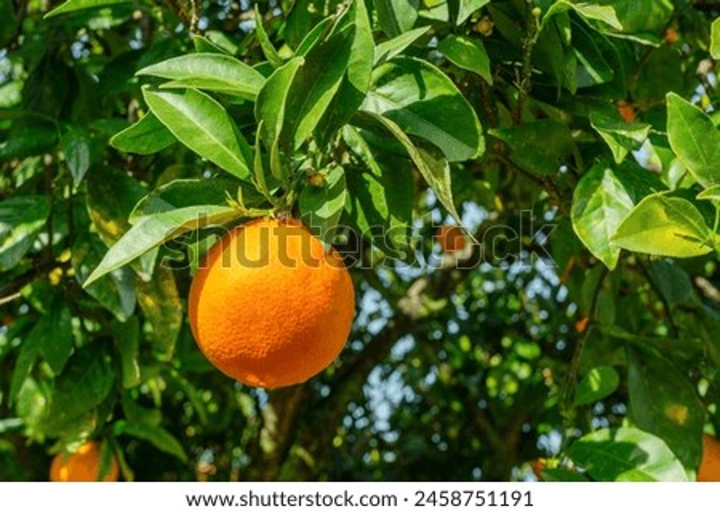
Please tell me the depth of the green leaf seen at column 159, row 234 as seen from the camera. Answer in a sentence. -> Its depth is about 74.0 cm.
